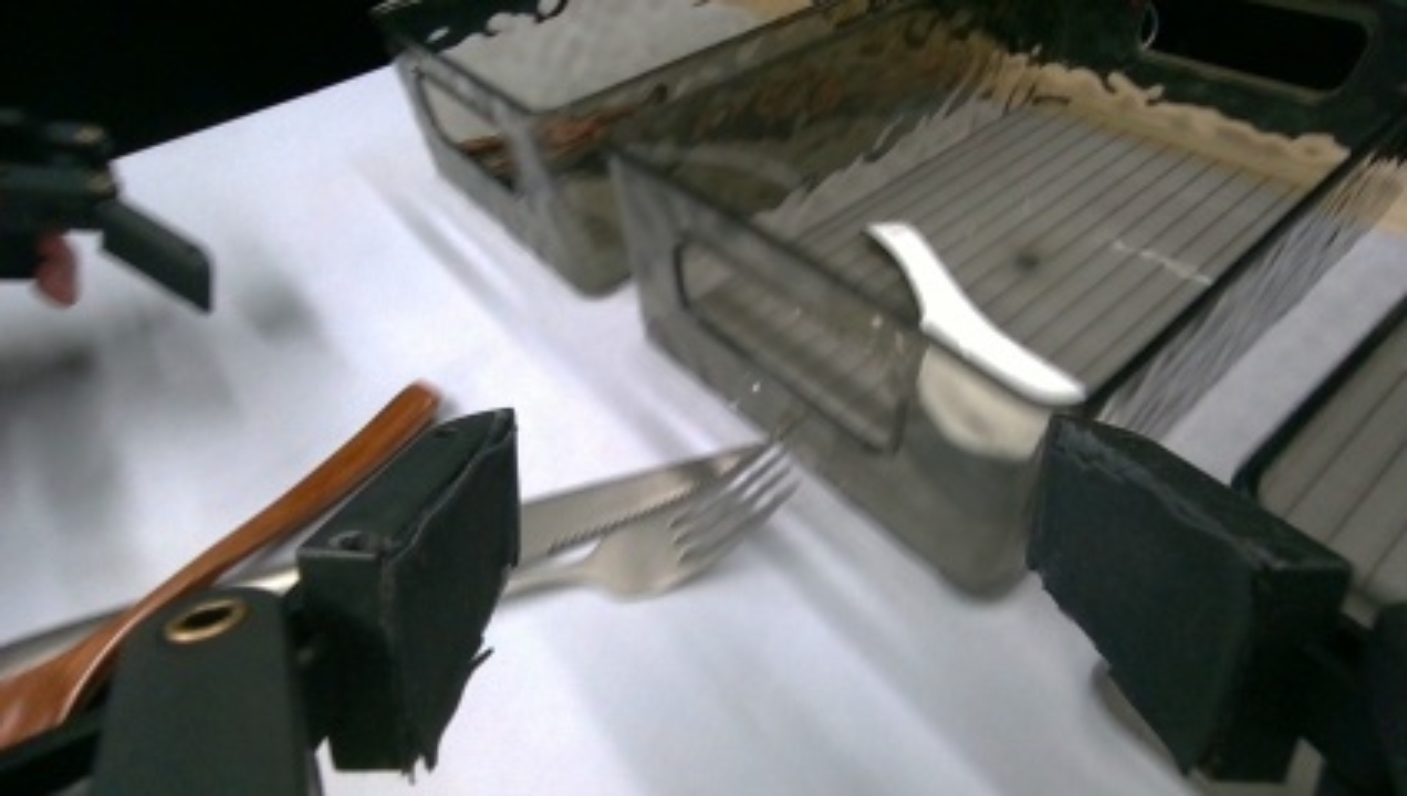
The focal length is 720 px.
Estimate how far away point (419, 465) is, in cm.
7.7
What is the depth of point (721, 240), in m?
0.183
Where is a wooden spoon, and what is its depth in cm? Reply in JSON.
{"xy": [51, 688], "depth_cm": 17.6}
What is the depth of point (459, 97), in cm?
26.7
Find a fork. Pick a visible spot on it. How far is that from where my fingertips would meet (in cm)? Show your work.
Where the fingertips would meet: at (759, 440), depth ≈ 11.2 cm
Fork: at (671, 542), depth ≈ 20.0 cm
Forward = object depth − fingertip depth = 20.0 − 11.2 = 8.8 cm
Right of the fingertips ≈ -1.7 cm
Down from the fingertips ≈ 3.3 cm
Total distance = √(forward² + right² + down²) = √(8.8² + (-1.7)² + 3.3²) = 9.6 cm
